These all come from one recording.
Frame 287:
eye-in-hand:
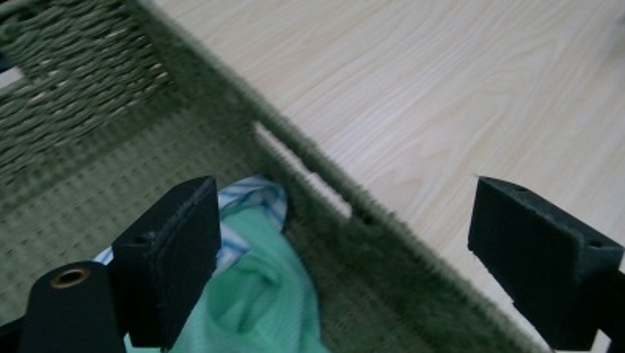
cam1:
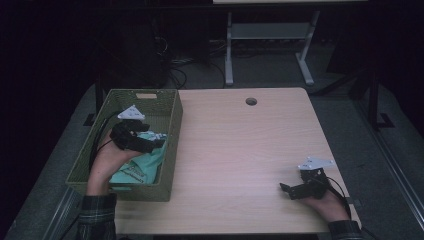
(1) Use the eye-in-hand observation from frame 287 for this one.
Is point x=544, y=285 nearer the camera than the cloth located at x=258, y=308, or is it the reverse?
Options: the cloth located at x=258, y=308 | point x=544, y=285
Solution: point x=544, y=285
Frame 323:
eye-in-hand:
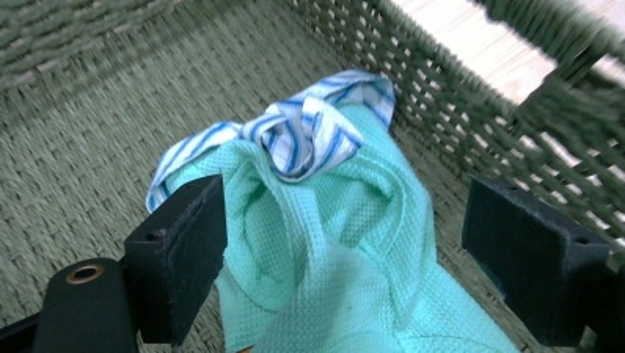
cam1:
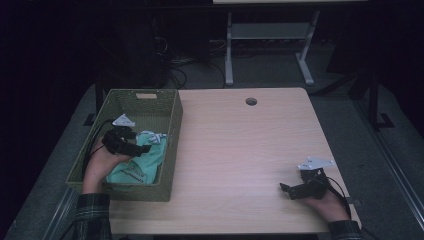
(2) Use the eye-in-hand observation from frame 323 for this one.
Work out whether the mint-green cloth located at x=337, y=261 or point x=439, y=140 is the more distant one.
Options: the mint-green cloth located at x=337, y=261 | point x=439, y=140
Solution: point x=439, y=140
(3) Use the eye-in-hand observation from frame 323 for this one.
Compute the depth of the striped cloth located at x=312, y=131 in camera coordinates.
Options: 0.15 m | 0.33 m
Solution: 0.15 m
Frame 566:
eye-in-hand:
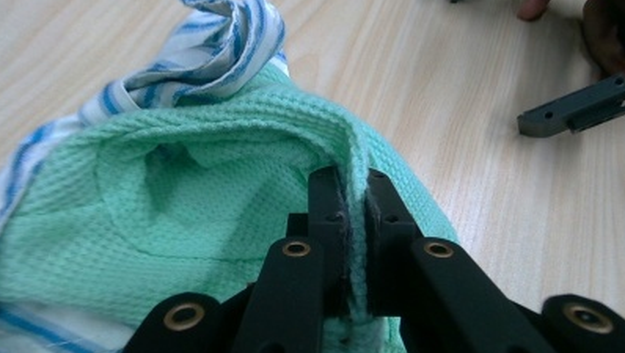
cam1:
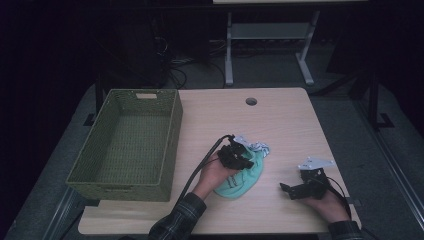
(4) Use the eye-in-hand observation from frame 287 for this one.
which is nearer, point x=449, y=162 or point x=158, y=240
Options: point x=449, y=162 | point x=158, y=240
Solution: point x=158, y=240
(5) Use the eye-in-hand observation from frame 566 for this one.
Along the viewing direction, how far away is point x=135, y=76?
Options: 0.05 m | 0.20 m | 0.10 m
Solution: 0.10 m
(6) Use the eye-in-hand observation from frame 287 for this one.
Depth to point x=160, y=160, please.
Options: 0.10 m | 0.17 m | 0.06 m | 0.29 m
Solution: 0.29 m
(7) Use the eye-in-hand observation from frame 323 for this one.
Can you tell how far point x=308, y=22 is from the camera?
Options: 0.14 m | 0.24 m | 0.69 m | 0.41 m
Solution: 0.24 m
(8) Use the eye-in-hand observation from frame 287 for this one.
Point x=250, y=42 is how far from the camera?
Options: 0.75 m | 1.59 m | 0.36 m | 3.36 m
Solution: 0.36 m
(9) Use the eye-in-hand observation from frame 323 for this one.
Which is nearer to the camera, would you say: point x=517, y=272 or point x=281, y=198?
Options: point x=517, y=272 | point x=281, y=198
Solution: point x=517, y=272
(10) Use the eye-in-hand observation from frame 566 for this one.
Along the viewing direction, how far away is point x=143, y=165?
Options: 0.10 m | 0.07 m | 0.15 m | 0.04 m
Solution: 0.10 m
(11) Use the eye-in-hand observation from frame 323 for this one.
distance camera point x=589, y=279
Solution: 0.07 m
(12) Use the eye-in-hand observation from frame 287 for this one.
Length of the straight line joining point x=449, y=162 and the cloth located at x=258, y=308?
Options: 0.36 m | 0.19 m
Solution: 0.19 m
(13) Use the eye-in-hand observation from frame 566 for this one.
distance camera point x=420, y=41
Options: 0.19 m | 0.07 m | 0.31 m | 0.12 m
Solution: 0.19 m
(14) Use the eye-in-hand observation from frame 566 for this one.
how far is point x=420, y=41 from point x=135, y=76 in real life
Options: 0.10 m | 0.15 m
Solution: 0.15 m
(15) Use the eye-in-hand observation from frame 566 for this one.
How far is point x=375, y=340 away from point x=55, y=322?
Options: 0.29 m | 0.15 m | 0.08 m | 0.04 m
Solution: 0.08 m
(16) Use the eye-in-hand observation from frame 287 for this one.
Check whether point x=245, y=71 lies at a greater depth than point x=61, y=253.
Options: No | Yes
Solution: Yes
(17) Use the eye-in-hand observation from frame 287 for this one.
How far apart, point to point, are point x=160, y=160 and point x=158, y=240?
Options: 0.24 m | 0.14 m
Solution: 0.24 m
